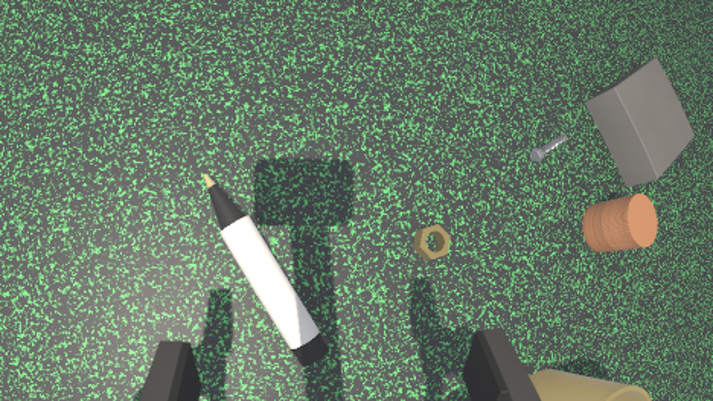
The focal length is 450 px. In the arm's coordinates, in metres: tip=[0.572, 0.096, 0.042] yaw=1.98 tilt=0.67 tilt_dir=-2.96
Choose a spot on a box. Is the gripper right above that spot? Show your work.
Box: pixel (642, 122)
Where the gripper would land, going straight down: (287, 329)
Offset right in the picture: about 0.284 m
Offset up in the picture: about 0.134 m
Picture right, in the arm's axes = (cos(yaw), sin(yaw)) = (cos(1.98), sin(1.98)) = (-0.398, 0.917)
Picture up, in the arm's axes = (-sin(yaw), cos(yaw)) = (-0.917, -0.398)
Move = offset right * picture right + offset up * picture up = 0.284 * (-0.398, 0.917) + 0.134 * (-0.917, -0.398) = (-0.236, 0.207) m
New position = tip + move = (0.572, 0.096) + (-0.236, 0.207) = (0.336, 0.303) m
Length of the move = sqrt((-0.236)^2 + 0.207^2) = 0.314 m
Lined up (within 0.02 m)? 0.314 >= 0.02, so no
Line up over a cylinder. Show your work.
Cylinder: pixel (620, 224)
Where the gripper would land, going straight down: (287, 329)
Offset right in the picture: about 0.232 m
Offset up in the picture: about 0.053 m
Picture right, in the arm's axes = (cos(yaw), sin(yaw)) = (cos(1.98), sin(1.98)) = (-0.398, 0.917)
Picture up, in the arm's axes = (-sin(yaw), cos(yaw)) = (-0.917, -0.398)
Move = offset right * picture right + offset up * picture up = 0.232 * (-0.398, 0.917) + 0.053 * (-0.917, -0.398) = (-0.141, 0.192) m
New position = tip + move = (0.572, 0.096) + (-0.141, 0.192) = (0.431, 0.288) m
Length of the move = sqrt((-0.141)^2 + 0.192^2) = 0.238 m
Lined up already (within 0.02 m)? 0.238 >= 0.02, so no
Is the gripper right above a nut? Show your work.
Nut: pixel (441, 243)
Where the gripper would land, going straight down: (287, 329)
Offset right in the picture: about 0.100 m
Offset up in the picture: about 0.046 m
Picture right, in the arm's axes = (cos(yaw), sin(yaw)) = (cos(1.98), sin(1.98)) = (-0.398, 0.917)
Picture up, in the arm's axes = (-sin(yaw), cos(yaw)) = (-0.917, -0.398)
Move = offset right * picture right + offset up * picture up = 0.100 * (-0.398, 0.917) + 0.046 * (-0.917, -0.398) = (-0.082, 0.073) m
New position = tip + move = (0.572, 0.096) + (-0.082, 0.073) = (0.490, 0.169) m
Length of the move = sqrt((-0.082)^2 + 0.073^2) = 0.110 m
Lined up (within 0.02 m)? 0.110 >= 0.02, so no
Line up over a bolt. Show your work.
Bolt: pixel (546, 148)
Where the gripper would land, going straight down: (287, 329)
Offset right in the picture: about 0.194 m
Offset up in the picture: about 0.113 m
Picture right, in the arm's axes = (cos(yaw), sin(yaw)) = (cos(1.98), sin(1.98)) = (-0.398, 0.917)
Picture up, in the arm's axes = (-sin(yaw), cos(yaw)) = (-0.917, -0.398)
Move = offset right * picture right + offset up * picture up = 0.194 * (-0.398, 0.917) + 0.113 * (-0.917, -0.398) = (-0.181, 0.133) m
New position = tip + move = (0.572, 0.096) + (-0.181, 0.133) = (0.391, 0.229) m
Length of the move = sqrt((-0.181)^2 + 0.133^2) = 0.225 m
Lined up already (within 0.02 m)? 0.225 >= 0.02, so no
